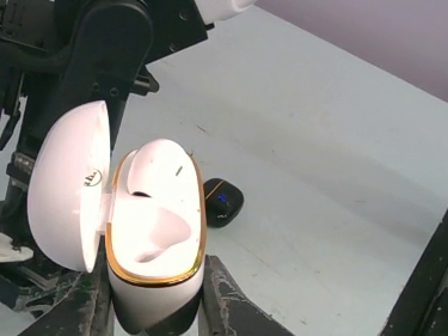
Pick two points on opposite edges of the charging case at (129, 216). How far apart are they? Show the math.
Actual size ~ 4.8 cm
Edges: (46, 138), (201, 282)
Size in the image = sqrt((201 - 46)**2 + (282 - 138)**2) = 212 px
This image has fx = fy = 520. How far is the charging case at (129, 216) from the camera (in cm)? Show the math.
Distance from the camera = focal length * actual size / size in the image = 520 * 4.8 / 212 = 11.8 cm
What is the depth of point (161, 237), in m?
0.117
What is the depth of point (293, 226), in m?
0.510
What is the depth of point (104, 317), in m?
0.101
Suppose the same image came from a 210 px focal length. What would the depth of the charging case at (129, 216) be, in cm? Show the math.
Distance from the camera = focal length * actual size / size in the image = 210 * 4.8 / 212 = 4.8 cm
